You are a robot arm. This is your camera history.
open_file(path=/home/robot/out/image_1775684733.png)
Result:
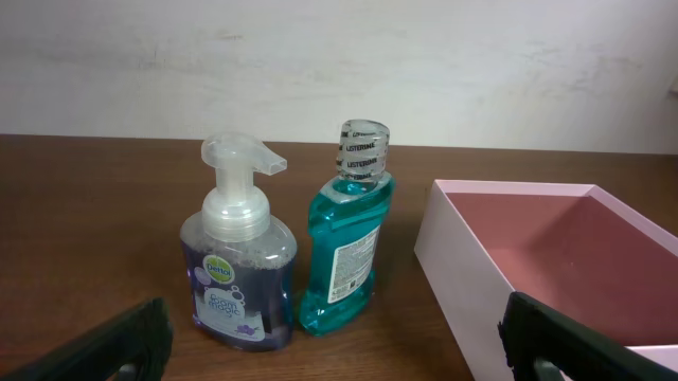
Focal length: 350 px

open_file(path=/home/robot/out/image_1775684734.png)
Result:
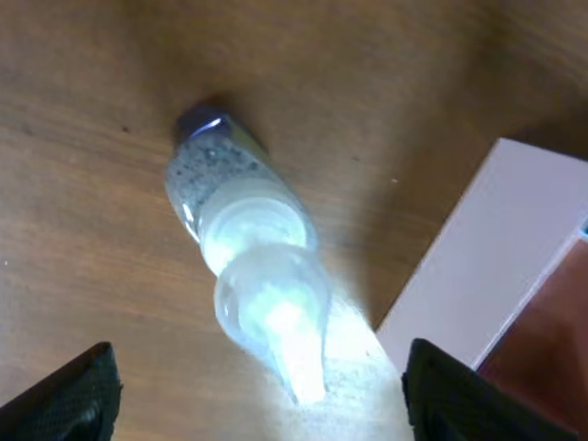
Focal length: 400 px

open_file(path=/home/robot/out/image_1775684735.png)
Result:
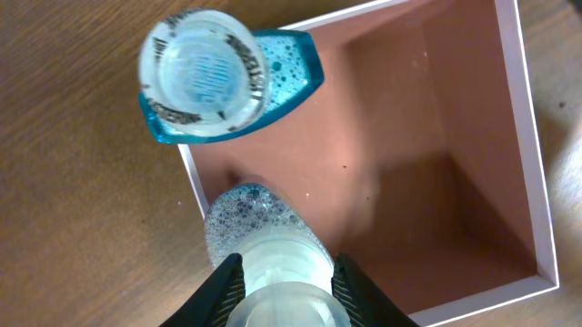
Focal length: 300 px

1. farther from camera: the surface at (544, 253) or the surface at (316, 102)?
surface at (316, 102)
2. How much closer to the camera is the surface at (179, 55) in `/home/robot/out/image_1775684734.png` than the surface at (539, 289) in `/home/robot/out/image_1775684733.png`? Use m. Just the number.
0.129
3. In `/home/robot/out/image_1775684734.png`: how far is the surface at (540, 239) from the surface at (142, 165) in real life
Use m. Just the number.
0.249
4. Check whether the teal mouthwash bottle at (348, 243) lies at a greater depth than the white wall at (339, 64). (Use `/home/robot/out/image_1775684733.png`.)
No
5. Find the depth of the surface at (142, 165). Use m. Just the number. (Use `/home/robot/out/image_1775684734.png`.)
0.250
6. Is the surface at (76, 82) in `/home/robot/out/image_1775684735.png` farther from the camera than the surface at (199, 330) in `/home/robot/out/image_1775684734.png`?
No
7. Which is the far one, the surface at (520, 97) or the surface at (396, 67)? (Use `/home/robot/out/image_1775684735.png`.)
surface at (396, 67)
